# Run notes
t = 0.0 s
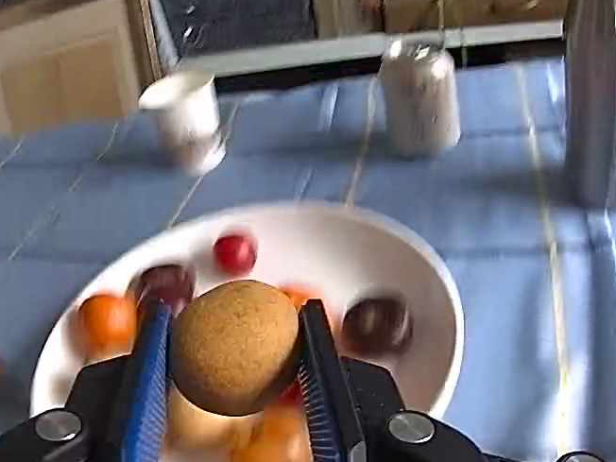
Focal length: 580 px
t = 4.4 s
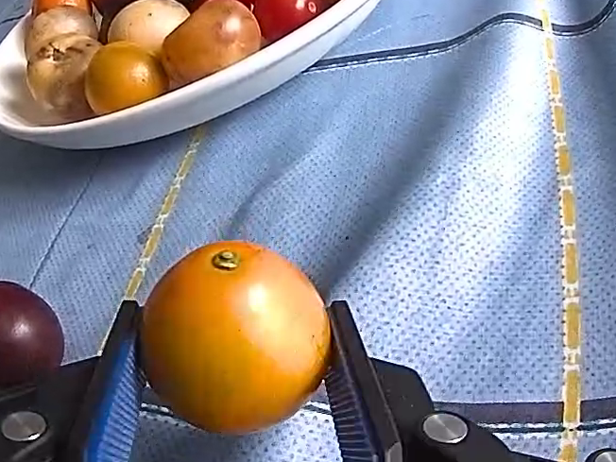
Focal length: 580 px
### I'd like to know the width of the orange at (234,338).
I'd estimate 3.6 cm.

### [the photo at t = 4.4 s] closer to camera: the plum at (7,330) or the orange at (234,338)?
Looks like the orange.

